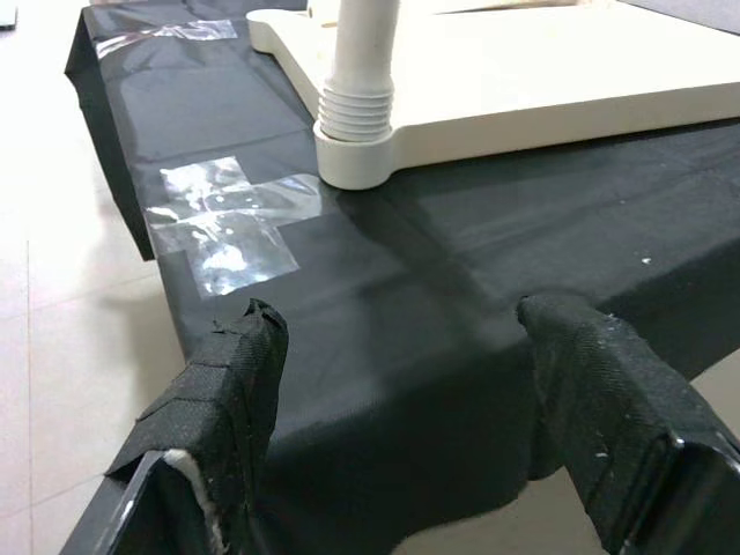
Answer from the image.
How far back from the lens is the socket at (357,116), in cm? 28.9 centimeters
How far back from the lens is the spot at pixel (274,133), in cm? 39.1 centimeters
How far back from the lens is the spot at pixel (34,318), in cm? 110.5 centimeters
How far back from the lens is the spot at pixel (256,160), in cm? 35.5 centimeters
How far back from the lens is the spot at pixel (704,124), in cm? 42.2 centimeters
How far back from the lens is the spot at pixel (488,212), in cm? 30.8 centimeters
